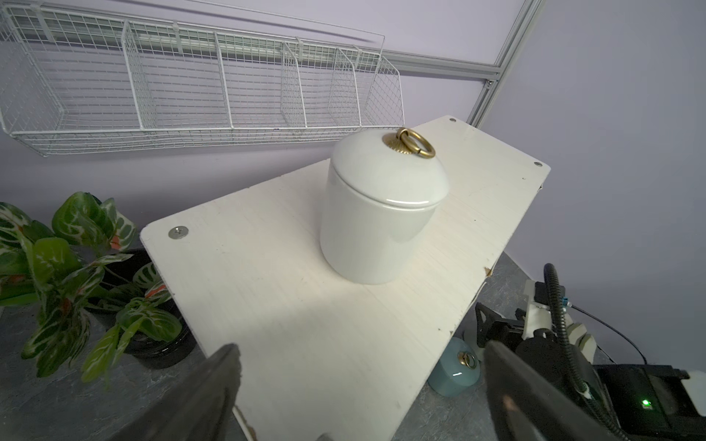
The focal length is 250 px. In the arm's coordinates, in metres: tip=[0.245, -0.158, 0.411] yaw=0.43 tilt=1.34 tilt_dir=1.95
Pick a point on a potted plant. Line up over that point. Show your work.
Potted plant: at (84, 279)
Spot straight below the gripper: (335, 401)
Gap right in the picture ≈ -0.234 m
Gap up in the picture ≈ 0.104 m
Picture right, in the arm's axes = (cos(yaw), sin(yaw)) = (cos(0.43), sin(0.43)) = (0.909, 0.417)
Picture up, in the arm's axes = (-sin(yaw), cos(yaw)) = (-0.417, 0.909)
Move = gap right · picture right + gap up · picture up = -0.234 · (0.909, 0.417) + 0.104 · (-0.417, 0.909) = (-0.256, -0.003) m
Goal = tip + move = (0.245, -0.158) + (-0.256, -0.003) = (-0.011, -0.161) m
Distance to move = √((-0.256)² + (-0.003)²) = 0.256 m
Lined up already (within 0.02 m)? 0.256 ≥ 0.02, so no
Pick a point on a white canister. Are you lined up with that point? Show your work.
White canister: at (388, 181)
Spot straight below the gripper: (335, 401)
Gap right in the picture ≈ 0.011 m
Gap up in the picture ≈ 0.071 m
Picture right, in the arm's axes = (cos(yaw), sin(yaw)) = (cos(0.43), sin(0.43)) = (0.909, 0.417)
Picture up, in the arm's axes = (-sin(yaw), cos(yaw)) = (-0.417, 0.909)
Move = gap right · picture right + gap up · picture up = 0.011 · (0.909, 0.417) + 0.071 · (-0.417, 0.909) = (-0.020, 0.069) m
Goal = tip + move = (0.245, -0.158) + (-0.020, 0.069) = (0.225, -0.089) m
Distance to move = √((-0.020)² + 0.069²) = 0.072 m
Lined up (within 0.02 m)? 0.072 ≥ 0.02, so no
